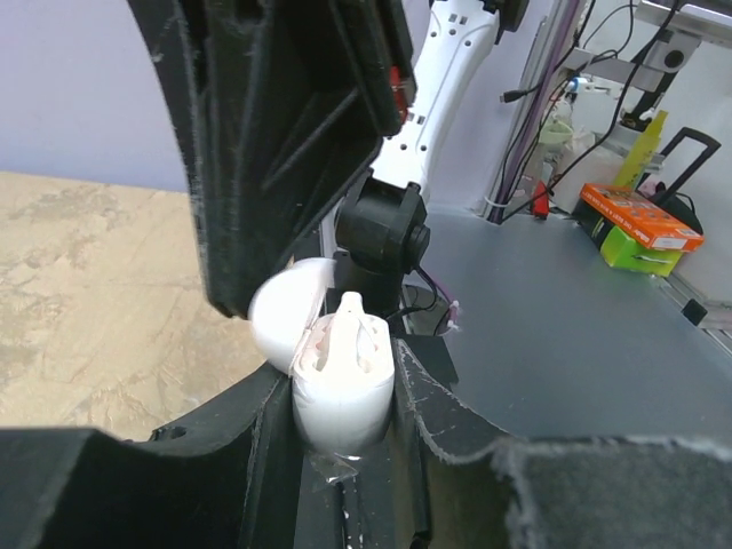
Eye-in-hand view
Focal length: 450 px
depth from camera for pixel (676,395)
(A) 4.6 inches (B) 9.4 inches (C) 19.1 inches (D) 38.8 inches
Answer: (C)
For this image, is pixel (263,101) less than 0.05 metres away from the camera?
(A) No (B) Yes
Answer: (A)
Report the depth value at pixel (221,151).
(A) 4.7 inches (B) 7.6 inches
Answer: (A)
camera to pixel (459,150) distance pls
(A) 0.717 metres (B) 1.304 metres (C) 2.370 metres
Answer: (A)
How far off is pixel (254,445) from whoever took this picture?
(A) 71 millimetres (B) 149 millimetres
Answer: (A)
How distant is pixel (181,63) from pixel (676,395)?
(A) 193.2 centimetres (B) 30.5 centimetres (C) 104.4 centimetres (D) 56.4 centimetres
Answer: (D)
